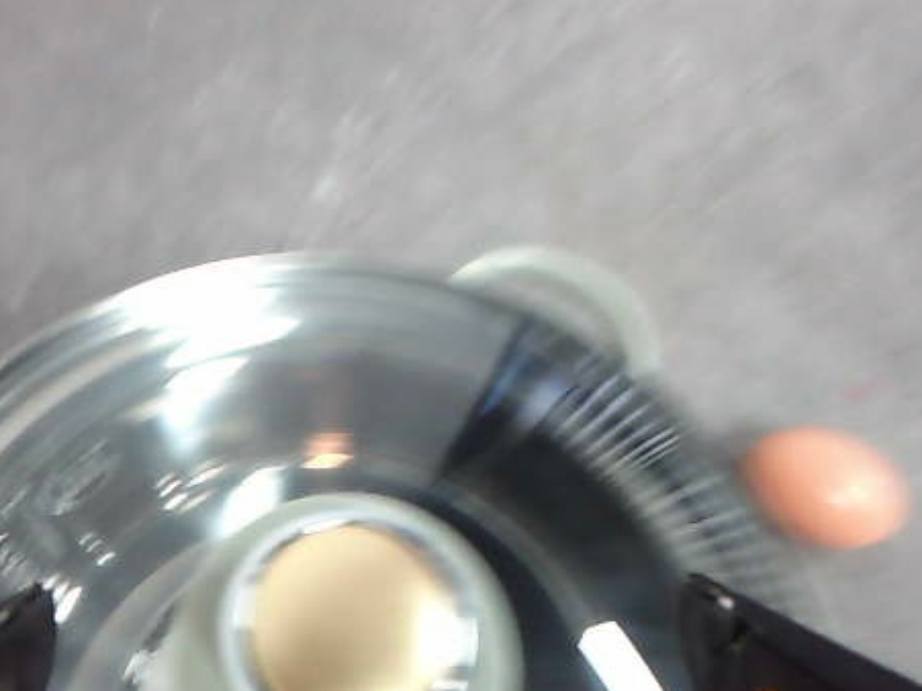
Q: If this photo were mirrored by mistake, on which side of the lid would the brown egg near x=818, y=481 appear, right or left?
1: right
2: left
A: 2
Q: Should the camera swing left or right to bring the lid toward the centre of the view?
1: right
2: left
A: 2
